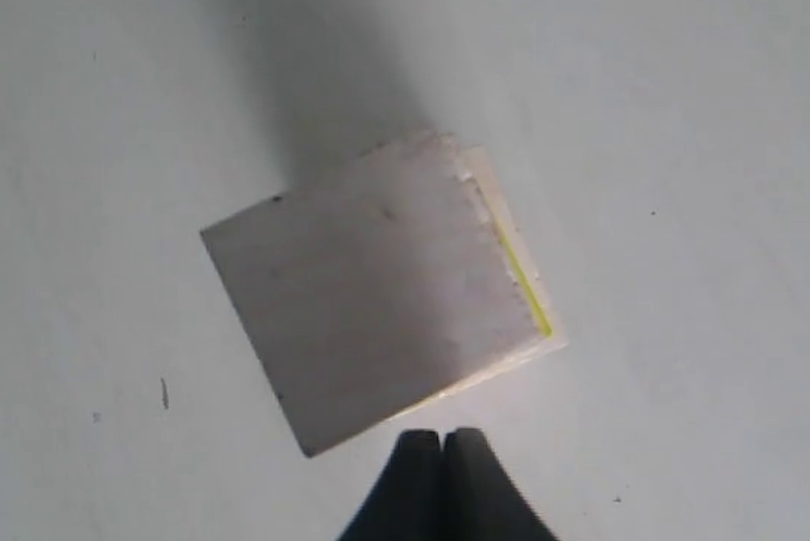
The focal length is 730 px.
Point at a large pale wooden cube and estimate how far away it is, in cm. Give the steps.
Location: (384, 288)
Edges: (334, 173), (434, 396)
Size in pixels = √((434 - 334)² + (396 - 173)²) = 244 px
Actual size ≈ 3.6 cm
Depth = focal length · actual size / size in pixels = 730 · 3.6 / 244 = 10.8 cm
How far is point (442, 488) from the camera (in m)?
0.099
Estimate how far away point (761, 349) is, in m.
0.333
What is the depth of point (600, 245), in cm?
34.1
